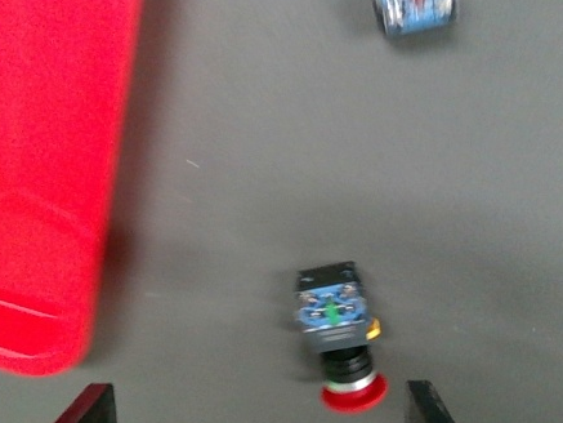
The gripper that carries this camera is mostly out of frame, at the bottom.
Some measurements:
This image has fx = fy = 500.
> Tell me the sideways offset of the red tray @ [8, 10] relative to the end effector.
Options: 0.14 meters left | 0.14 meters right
0.14 meters left
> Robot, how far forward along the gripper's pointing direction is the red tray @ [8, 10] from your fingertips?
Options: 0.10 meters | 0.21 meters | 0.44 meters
0.10 meters
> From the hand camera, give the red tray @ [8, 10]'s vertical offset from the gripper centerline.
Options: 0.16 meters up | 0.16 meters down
0.16 meters up
